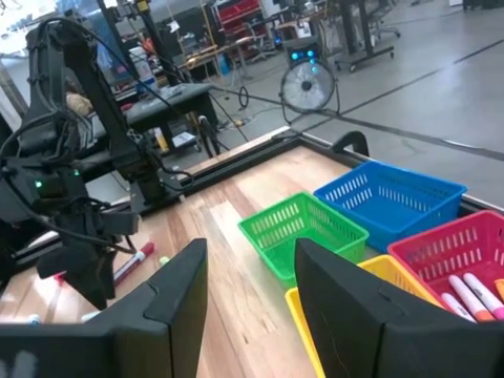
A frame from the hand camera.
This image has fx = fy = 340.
The in-plane displacement between the gripper axis and the red bin near 469,252 amounts to twenty-five centimetres to the right and thirteen centimetres down.
The approach depth from the fingertips to the red bin near 469,252 is about twenty-one centimetres.
